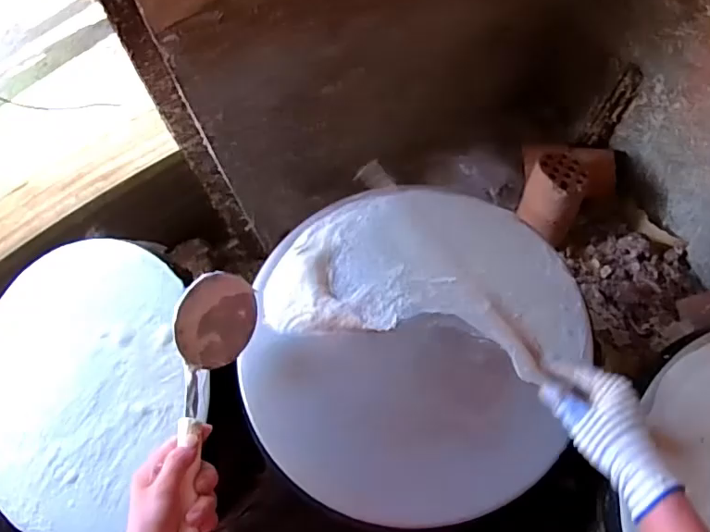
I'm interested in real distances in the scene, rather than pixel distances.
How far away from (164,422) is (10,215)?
71.5 centimetres

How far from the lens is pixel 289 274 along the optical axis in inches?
24.06

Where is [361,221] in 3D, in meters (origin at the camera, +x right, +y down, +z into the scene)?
(0.007, -0.049, 0.634)

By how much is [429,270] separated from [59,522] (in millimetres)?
527

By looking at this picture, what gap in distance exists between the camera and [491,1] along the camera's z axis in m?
0.82

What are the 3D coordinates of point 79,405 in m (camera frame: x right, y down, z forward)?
(-0.331, 0.152, 0.597)

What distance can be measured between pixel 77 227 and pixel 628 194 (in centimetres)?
117.8

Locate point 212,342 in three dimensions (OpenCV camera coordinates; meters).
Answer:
(-0.145, 0.074, 0.558)

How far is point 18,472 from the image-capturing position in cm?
58.3

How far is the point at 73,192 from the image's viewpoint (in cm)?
108.5

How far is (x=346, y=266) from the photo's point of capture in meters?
0.61

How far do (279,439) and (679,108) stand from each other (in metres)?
0.76

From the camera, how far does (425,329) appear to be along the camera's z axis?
0.57 m

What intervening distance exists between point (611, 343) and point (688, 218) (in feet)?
0.92

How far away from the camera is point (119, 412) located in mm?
595

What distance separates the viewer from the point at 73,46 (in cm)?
275.5

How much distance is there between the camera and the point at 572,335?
0.56m
